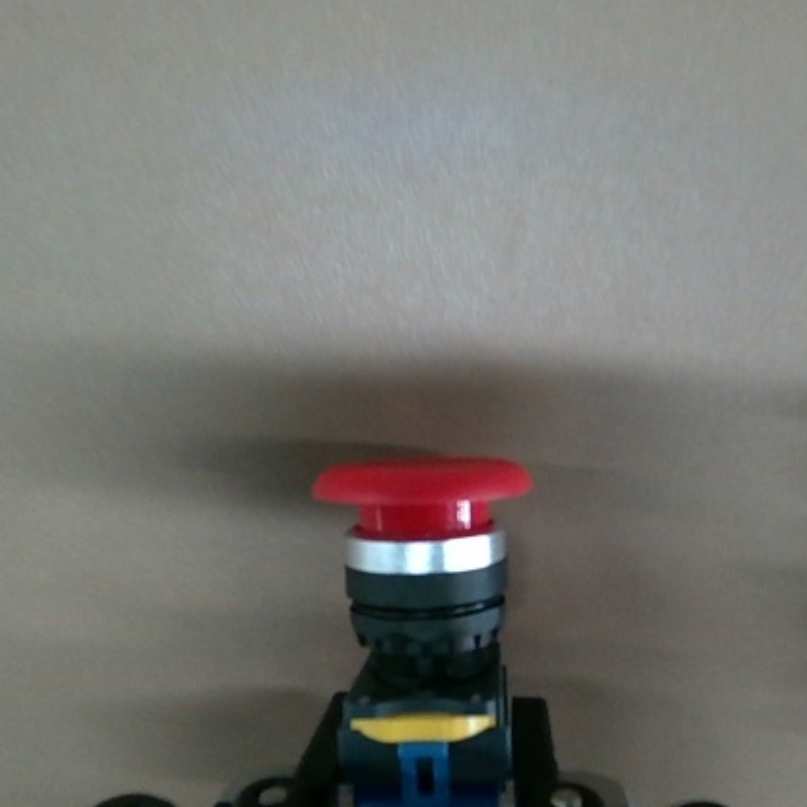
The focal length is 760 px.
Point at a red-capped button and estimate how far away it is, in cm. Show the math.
Pixel: (424, 496)
Edges: (337, 503), (524, 493)
Apparent size = sqrt((524 - 337)^2 + (503 - 493)^2) = 187 px
True size: about 3.3 cm
Distance = focal length * true size / apparent size = 760 * 3.3 / 187 = 13.4 cm
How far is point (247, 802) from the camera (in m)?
0.116
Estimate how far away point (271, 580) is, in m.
0.158
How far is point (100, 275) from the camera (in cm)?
14.5
